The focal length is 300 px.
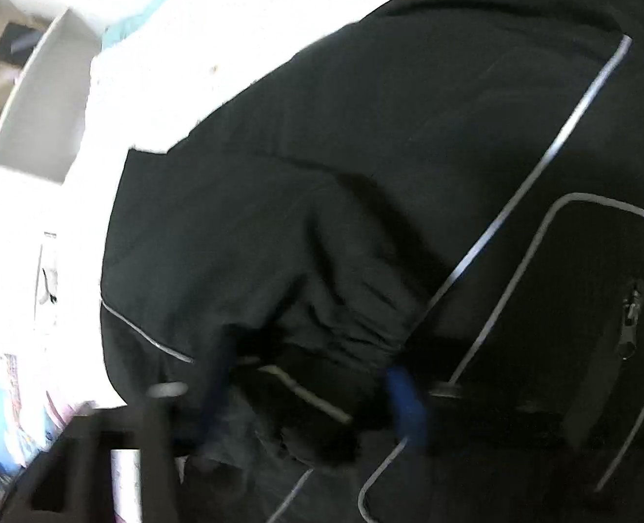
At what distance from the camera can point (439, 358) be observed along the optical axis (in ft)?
0.305

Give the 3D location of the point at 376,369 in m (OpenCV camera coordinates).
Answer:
(0.019, 0.037, 0.097)

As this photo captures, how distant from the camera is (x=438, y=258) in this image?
0.096 meters

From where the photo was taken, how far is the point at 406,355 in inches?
3.83

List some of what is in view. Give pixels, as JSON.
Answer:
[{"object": "white shelf", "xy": [29, 92]}]

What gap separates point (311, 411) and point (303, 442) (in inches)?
0.44

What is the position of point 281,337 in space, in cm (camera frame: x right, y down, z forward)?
(-1.5, 2.8, 10.9)

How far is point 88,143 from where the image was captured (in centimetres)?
28.2

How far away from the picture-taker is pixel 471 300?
0.296 feet

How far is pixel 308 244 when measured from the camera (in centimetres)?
10.6

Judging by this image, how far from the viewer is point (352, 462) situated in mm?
91

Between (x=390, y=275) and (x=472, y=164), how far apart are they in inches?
1.94

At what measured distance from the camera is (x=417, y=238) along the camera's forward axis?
0.099 meters
